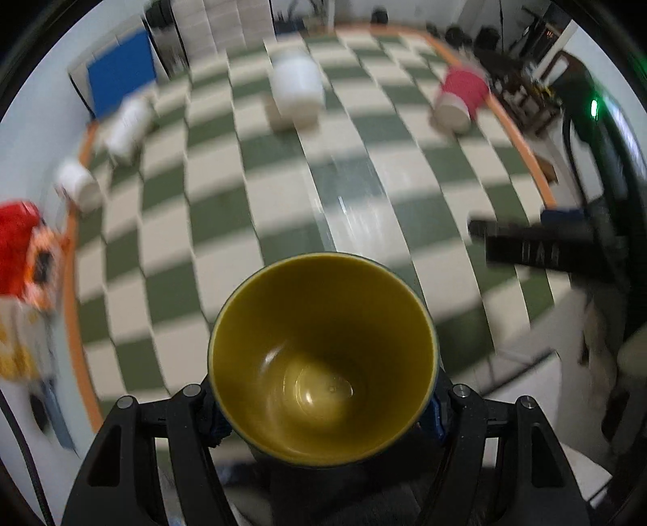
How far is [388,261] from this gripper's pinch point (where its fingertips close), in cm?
15.7

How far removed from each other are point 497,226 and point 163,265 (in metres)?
0.32

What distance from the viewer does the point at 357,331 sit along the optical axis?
11.2cm

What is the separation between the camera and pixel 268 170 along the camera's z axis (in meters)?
0.28

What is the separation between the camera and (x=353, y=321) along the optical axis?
0.358 ft

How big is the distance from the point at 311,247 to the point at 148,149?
31.0cm

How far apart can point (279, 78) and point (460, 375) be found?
0.42 m

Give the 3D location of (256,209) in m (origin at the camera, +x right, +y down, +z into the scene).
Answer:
(-0.078, -0.074, 0.266)

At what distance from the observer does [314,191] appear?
27.3 centimetres

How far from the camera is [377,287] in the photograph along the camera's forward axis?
93mm

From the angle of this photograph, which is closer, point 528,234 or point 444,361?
point 528,234

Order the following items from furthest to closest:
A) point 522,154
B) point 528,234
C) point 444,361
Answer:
point 522,154, point 444,361, point 528,234

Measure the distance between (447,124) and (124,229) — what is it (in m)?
0.50

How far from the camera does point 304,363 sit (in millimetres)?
121

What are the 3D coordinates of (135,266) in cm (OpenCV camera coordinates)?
(-24.1, -1.0, 24.8)

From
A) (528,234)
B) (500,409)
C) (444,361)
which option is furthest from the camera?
(444,361)

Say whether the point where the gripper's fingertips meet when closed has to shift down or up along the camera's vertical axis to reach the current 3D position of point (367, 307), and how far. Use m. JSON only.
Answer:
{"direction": "up", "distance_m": 0.021}

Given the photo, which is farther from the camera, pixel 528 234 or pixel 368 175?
pixel 368 175

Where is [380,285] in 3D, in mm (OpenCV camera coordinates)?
(21, 4, 91)

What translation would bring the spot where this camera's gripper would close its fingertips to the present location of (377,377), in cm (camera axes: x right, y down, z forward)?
(2.6, 1.6, -1.8)

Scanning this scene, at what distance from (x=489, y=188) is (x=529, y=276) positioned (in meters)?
0.14

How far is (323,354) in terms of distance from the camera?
0.12 meters

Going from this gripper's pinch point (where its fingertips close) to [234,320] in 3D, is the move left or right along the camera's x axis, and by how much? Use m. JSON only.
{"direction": "left", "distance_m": 0.033}

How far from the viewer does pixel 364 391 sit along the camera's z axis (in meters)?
0.12

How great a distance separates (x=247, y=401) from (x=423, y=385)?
6.3 cm

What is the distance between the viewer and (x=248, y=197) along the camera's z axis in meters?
0.27

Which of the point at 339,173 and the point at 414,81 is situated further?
the point at 414,81
